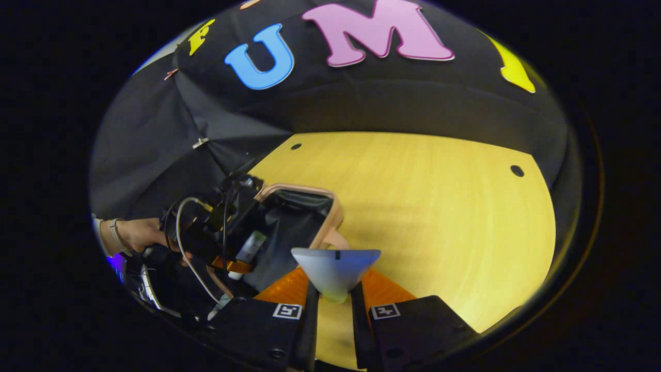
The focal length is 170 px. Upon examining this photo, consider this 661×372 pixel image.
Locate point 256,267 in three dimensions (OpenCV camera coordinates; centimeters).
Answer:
(-16.7, 19.3, 30.2)

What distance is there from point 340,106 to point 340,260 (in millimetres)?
588

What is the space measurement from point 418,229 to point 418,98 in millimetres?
416

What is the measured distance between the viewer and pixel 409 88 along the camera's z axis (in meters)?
0.35

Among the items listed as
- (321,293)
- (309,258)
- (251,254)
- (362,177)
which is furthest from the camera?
(362,177)

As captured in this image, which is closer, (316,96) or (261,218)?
(261,218)

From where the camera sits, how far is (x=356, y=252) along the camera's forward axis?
77 mm

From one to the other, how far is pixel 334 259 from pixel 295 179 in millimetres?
487

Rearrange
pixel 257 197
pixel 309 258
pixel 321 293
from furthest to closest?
pixel 257 197 > pixel 321 293 > pixel 309 258

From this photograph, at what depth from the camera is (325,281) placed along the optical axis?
8.5 cm

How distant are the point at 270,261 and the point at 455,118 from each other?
26.40 inches

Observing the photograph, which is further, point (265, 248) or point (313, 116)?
point (313, 116)

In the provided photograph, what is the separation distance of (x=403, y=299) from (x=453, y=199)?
0.32m

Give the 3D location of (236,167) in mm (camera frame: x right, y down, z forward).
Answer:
(-540, -147, 821)

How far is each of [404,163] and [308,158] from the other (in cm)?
34.2

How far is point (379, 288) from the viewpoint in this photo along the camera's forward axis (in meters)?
0.09

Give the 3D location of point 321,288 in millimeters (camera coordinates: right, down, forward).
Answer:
(-7, 73, 92)

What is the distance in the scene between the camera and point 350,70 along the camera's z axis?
1.208 ft

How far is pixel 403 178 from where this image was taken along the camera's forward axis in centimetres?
38.8

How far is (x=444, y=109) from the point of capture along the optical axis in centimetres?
35.6

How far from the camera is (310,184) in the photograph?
19.46 inches

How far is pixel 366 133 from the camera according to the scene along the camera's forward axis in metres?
0.61

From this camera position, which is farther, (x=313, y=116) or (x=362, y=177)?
(x=313, y=116)
